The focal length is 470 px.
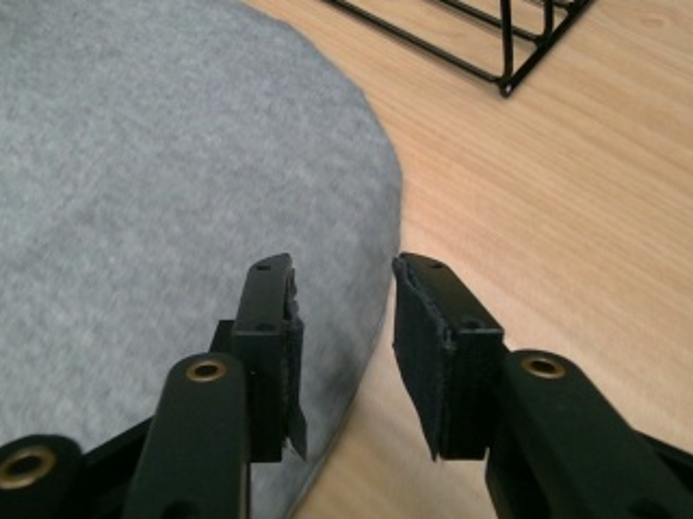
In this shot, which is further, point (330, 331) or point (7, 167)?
point (7, 167)

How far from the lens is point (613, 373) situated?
0.14 metres

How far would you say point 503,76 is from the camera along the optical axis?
0.19 m

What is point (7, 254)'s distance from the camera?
14.3cm

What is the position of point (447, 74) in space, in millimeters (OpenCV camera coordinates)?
(41, -76, 196)

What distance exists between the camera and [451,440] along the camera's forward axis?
0.256ft

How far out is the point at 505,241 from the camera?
159mm

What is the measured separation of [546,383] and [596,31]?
20.4 centimetres

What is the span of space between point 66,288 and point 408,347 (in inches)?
4.36

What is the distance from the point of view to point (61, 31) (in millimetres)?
193

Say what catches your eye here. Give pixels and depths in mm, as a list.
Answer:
- felt (63, 217): 151 mm

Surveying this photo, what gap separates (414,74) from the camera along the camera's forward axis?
0.20 metres

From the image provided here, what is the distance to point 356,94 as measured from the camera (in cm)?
18.6

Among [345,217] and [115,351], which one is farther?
[345,217]

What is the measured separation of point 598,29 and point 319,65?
0.12 metres

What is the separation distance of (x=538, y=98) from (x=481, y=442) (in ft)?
0.51

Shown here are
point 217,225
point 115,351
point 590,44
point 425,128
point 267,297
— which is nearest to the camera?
point 267,297

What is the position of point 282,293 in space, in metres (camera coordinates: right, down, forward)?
(-0.011, 0.006, 0.083)
